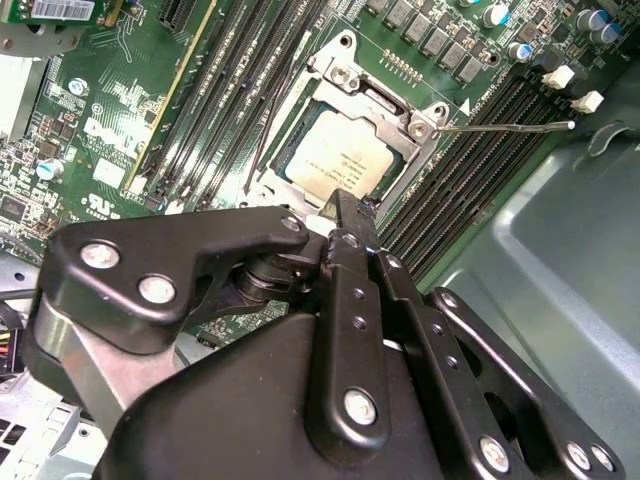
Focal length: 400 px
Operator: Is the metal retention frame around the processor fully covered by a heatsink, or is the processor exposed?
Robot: The processor is exposed
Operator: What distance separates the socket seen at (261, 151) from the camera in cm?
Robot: 19.5 centimeters
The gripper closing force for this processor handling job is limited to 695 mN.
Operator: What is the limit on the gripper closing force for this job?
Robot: 695 mN
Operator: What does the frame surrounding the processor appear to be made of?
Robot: The frame appears to be made of metal.
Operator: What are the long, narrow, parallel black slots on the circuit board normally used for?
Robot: They are normally used to hold computer memory modules.
